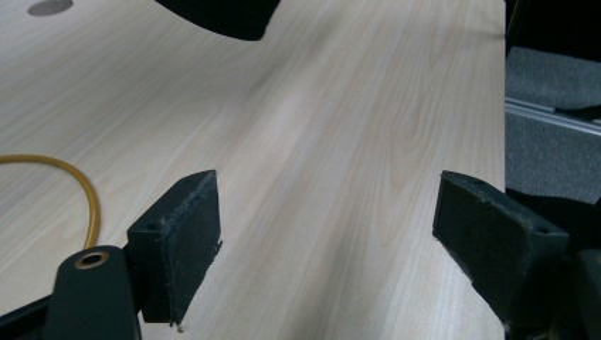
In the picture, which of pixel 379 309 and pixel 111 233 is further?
pixel 111 233

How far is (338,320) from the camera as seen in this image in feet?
0.527

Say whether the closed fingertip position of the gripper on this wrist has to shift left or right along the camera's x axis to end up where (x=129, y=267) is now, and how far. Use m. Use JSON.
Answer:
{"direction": "left", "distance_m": 0.047}

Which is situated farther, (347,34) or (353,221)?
(347,34)

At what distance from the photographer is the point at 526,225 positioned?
65 millimetres

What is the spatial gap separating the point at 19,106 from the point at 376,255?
1.026ft

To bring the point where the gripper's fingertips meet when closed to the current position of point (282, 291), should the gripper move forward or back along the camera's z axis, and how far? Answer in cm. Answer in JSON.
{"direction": "forward", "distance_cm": 5.6}

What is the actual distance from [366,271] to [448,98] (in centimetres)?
17.8

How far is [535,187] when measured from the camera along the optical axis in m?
1.047

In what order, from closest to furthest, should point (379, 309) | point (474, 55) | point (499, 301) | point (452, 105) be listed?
point (499, 301) < point (379, 309) < point (452, 105) < point (474, 55)

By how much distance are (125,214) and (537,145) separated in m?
1.415

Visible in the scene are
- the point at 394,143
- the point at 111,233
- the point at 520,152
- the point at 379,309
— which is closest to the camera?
the point at 379,309

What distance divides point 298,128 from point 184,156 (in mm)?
89

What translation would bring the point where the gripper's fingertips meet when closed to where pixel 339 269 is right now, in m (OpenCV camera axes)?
(0.013, 0.050, 0.064)

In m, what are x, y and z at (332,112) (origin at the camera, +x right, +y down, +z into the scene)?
(0.026, -0.048, 0.258)

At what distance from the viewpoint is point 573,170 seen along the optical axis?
3.588ft

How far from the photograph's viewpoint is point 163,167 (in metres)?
0.221

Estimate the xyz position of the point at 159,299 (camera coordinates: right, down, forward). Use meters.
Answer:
(-0.032, 0.030, 0.070)

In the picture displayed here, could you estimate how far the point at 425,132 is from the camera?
0.802 feet

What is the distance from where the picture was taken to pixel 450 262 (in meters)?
0.180

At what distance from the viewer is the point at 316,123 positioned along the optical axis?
0.249 m

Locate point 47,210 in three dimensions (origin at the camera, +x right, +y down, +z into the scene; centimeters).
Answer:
(-16.5, 2.6, 19.9)

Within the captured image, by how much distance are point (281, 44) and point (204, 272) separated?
0.284m

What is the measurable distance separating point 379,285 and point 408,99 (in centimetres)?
16.7

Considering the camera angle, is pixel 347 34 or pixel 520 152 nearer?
pixel 347 34

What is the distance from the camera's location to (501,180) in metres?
0.216

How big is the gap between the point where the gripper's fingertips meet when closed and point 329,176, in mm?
105
